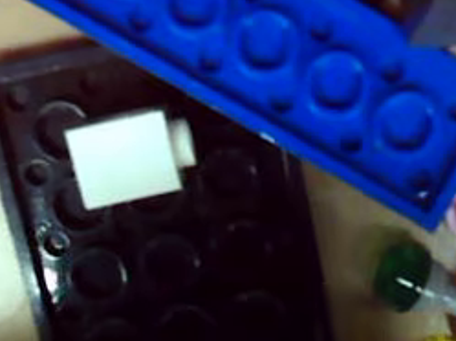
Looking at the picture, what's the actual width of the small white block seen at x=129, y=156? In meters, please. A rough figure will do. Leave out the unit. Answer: 0.01
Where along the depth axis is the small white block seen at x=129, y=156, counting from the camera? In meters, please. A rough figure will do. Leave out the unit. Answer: 0.09
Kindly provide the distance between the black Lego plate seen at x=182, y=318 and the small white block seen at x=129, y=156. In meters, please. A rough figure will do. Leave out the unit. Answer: 0.03
